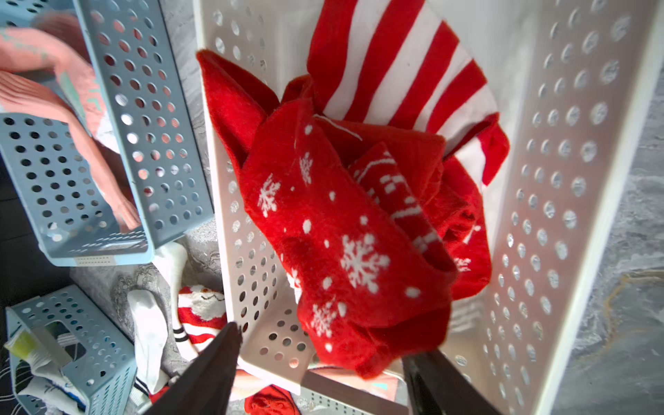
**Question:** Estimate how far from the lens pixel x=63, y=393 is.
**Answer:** 17.1 in

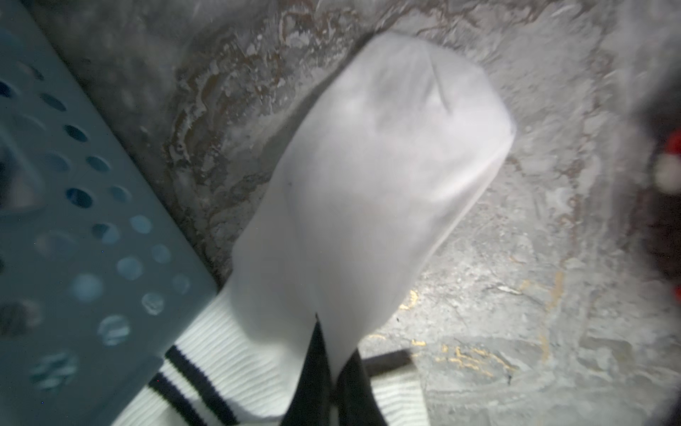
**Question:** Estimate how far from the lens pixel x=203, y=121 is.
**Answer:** 4.8 in

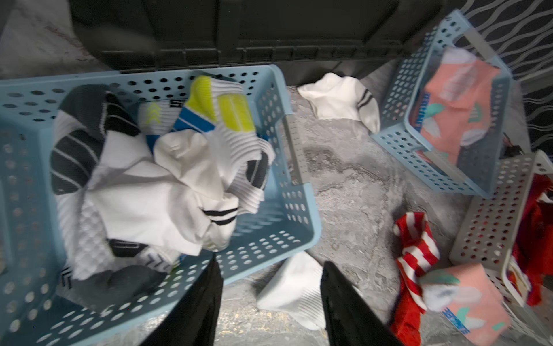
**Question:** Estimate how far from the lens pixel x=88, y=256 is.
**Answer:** 6.2 in

